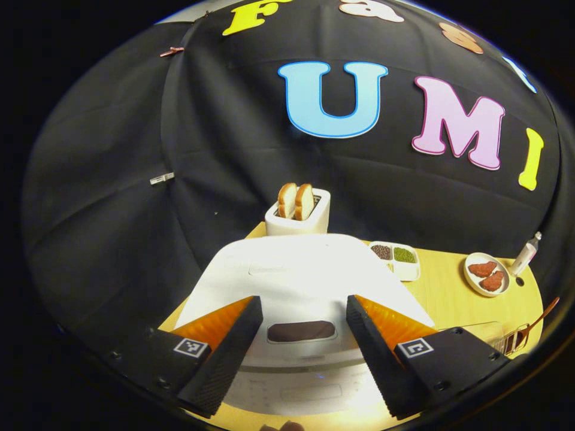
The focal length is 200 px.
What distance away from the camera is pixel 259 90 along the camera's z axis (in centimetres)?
49.8

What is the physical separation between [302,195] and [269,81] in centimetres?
45.0

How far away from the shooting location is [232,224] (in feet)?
2.614

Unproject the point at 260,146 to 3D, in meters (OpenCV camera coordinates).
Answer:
(-0.092, -0.262, 0.599)

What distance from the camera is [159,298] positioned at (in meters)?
0.657

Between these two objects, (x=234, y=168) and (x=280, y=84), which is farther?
(x=234, y=168)

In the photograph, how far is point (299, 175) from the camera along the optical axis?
2.012 ft

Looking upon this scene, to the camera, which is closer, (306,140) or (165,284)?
(306,140)

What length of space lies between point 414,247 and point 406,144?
407mm

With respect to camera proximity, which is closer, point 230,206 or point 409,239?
point 409,239

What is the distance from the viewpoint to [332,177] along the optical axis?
577 millimetres

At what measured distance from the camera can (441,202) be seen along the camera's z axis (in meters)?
0.465

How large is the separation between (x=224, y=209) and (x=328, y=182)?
0.440 m

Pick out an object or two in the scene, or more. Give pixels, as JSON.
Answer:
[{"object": "lid", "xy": [300, 272]}]

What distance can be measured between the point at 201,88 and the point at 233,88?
142 mm

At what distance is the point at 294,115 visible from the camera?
1.688 feet

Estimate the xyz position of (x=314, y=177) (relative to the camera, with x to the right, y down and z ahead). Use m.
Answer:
(0.084, -0.139, 0.599)

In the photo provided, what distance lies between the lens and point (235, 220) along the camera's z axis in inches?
30.85
